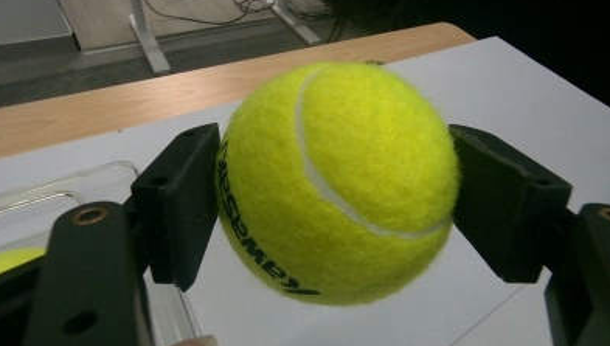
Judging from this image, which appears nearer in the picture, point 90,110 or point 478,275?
point 478,275

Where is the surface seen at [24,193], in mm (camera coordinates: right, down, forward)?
(-219, 16, 265)

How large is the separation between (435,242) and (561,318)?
0.03m

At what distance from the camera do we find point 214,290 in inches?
9.18

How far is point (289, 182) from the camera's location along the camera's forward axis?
3.05 inches

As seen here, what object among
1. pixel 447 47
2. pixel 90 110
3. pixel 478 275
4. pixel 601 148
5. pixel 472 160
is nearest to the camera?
pixel 472 160

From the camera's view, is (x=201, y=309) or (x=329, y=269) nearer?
(x=329, y=269)

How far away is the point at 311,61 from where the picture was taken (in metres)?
0.49

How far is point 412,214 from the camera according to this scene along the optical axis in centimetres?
8.0

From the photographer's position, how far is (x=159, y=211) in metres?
0.08

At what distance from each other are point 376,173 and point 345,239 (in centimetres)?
1.7

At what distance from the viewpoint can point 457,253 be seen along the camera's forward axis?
0.28 m

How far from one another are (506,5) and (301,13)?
1.21 metres

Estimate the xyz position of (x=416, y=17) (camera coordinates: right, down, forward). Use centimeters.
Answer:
(49.6, -68.8, 148.6)

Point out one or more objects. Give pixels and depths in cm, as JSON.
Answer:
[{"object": "tennis ball", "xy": [339, 180], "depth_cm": 7.6}]

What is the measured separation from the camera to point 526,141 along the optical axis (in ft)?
1.29

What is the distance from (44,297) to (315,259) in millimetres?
52

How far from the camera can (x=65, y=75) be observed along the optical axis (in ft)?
4.64
